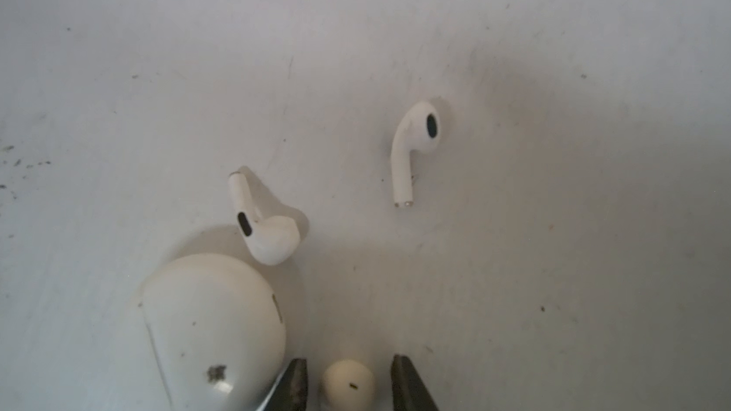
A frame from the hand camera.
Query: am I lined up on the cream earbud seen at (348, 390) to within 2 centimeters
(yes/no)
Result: Yes.
